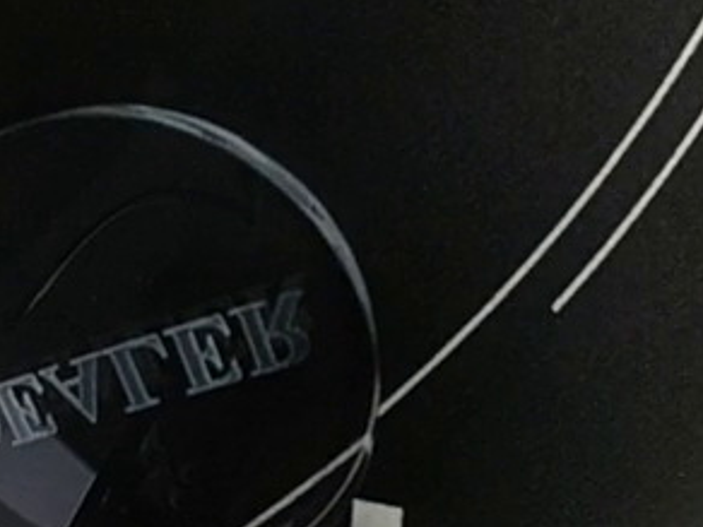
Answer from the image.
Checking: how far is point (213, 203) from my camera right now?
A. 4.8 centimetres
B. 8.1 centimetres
B

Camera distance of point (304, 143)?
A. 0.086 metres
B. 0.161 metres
A

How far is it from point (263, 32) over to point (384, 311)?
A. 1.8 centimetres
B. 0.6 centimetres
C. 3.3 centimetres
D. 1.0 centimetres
C

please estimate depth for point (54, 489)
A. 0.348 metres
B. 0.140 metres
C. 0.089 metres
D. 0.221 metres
C

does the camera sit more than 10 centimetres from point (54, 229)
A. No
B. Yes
A

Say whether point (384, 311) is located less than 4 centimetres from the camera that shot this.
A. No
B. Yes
A

